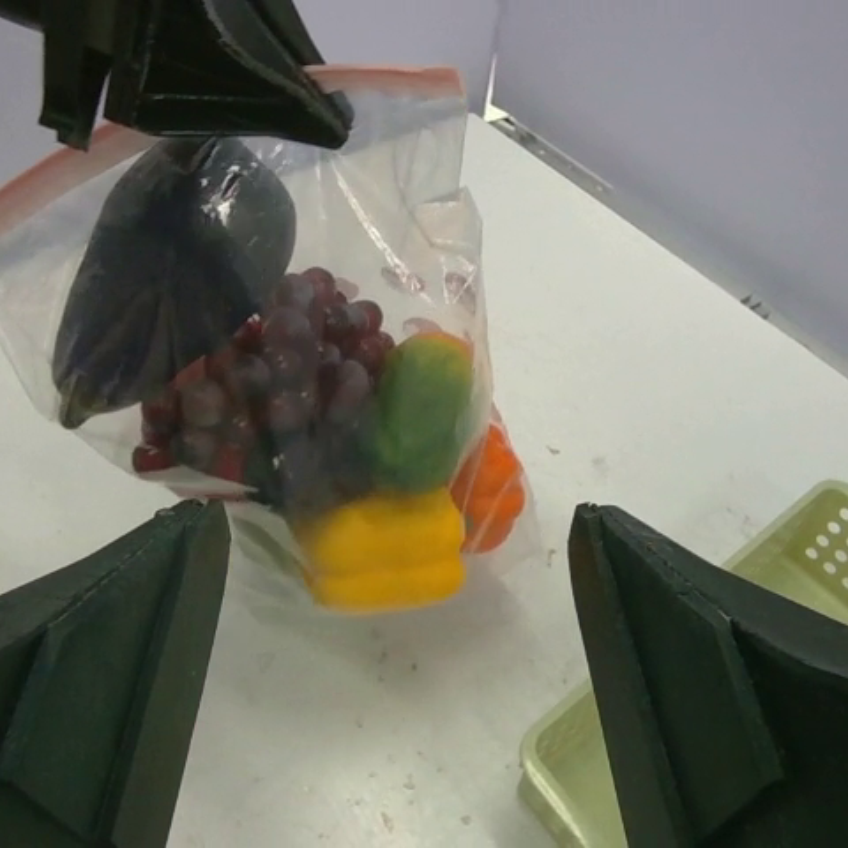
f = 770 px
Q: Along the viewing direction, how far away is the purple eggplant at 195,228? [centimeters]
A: The purple eggplant at 195,228 sits about 30.2 centimeters away.
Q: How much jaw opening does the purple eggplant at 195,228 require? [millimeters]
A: roughly 67 millimeters
